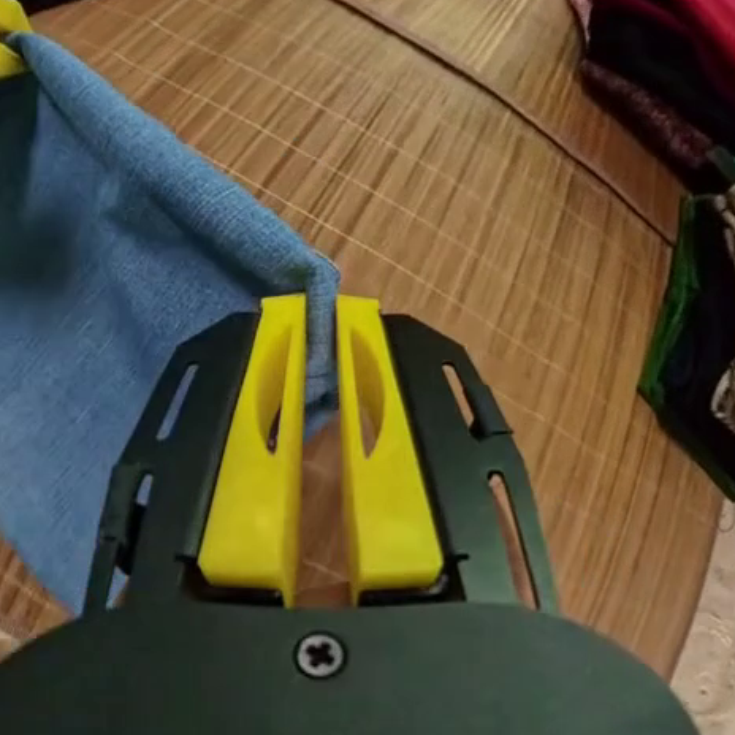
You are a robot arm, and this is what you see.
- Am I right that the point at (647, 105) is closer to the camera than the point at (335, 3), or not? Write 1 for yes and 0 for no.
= 0
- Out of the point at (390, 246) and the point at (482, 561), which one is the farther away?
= point at (390, 246)
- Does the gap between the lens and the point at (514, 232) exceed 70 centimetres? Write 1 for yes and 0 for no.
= 0
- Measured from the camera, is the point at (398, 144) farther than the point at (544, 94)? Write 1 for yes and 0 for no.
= 0
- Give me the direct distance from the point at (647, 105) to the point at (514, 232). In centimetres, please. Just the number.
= 32.9
